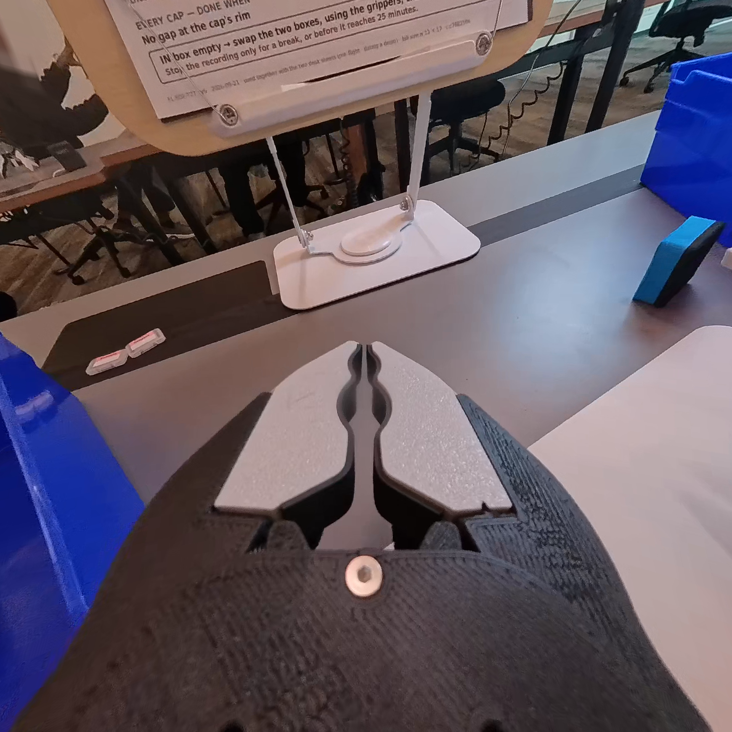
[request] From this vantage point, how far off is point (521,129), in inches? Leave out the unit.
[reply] 106.1
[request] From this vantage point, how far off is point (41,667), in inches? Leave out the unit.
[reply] 6.2
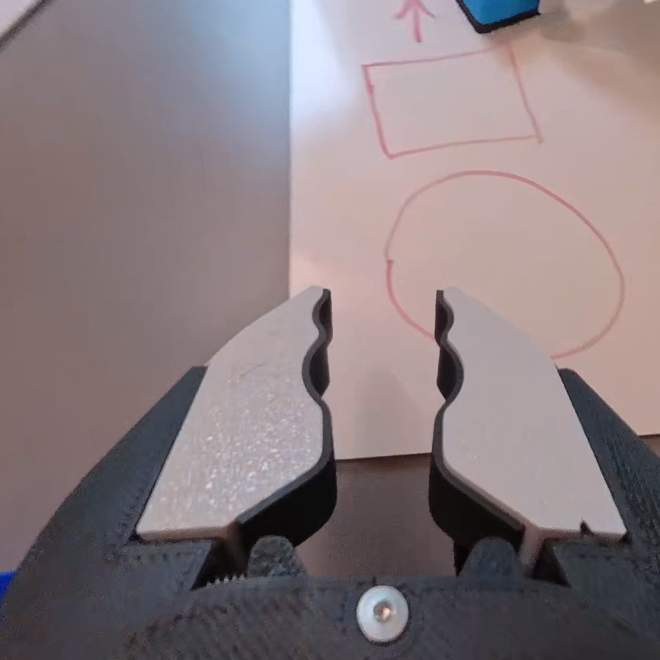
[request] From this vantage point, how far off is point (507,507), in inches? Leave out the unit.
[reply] 2.5
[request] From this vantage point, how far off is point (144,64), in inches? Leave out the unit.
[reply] 10.2
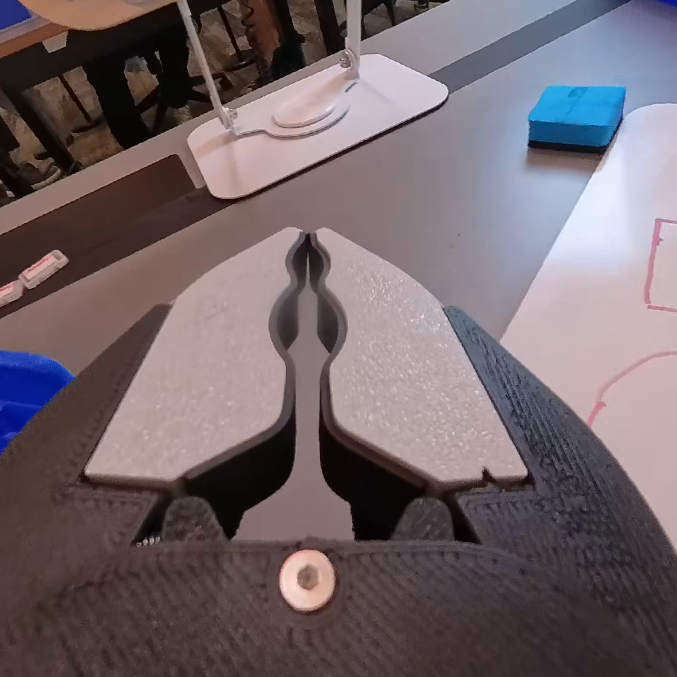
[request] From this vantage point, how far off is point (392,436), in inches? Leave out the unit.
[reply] 2.9
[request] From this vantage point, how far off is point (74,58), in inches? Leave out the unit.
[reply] 50.3
